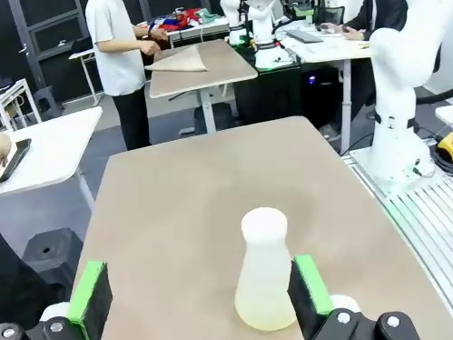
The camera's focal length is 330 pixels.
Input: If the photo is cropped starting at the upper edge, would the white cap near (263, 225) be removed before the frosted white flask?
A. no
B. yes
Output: B.
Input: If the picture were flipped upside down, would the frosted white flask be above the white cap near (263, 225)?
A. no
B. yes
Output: B.
